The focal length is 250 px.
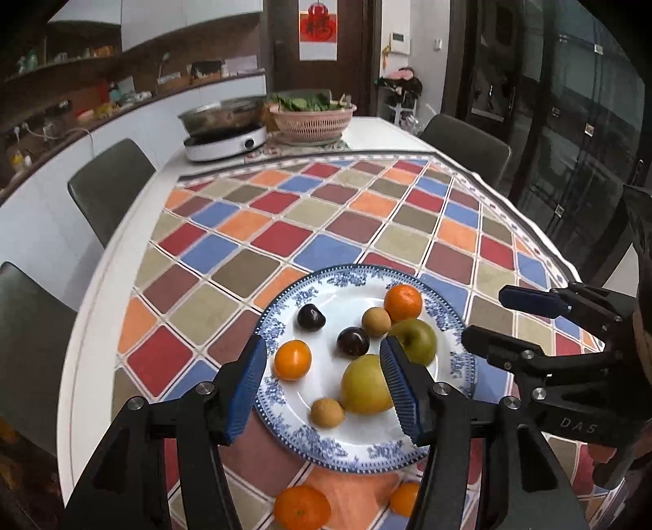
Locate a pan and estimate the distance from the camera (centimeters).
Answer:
(221, 118), 49.3 centimeters

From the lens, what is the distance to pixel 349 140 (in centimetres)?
67.0

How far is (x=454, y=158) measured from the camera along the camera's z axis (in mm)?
631

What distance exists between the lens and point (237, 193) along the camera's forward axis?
1.454 ft

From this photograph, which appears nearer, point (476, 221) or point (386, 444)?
point (386, 444)

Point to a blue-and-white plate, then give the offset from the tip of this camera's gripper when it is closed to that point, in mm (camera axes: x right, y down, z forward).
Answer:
(326, 453), offset (3, 100, 26)

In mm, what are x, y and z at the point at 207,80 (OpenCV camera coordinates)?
(-799, -1360, 1191)

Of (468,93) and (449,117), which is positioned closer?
(449,117)

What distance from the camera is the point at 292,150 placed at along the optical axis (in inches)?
23.78

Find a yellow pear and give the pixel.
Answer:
(363,387)

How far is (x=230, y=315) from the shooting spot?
25.8 centimetres

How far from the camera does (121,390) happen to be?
0.602ft

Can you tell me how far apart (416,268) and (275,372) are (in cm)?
21.2

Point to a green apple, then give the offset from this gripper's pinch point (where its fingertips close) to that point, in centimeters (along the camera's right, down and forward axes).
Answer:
(416, 338), offset (7.4, 1.4, 5.4)

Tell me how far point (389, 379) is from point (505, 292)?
128 millimetres

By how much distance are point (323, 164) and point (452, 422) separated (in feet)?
1.813

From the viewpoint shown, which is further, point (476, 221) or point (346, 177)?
point (346, 177)

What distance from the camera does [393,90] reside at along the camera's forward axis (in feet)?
4.990

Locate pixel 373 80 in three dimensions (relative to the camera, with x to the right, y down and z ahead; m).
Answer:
(0.434, -1.683, 1.635)

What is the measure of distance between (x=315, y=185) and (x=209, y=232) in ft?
0.702

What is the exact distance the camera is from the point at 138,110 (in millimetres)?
1054
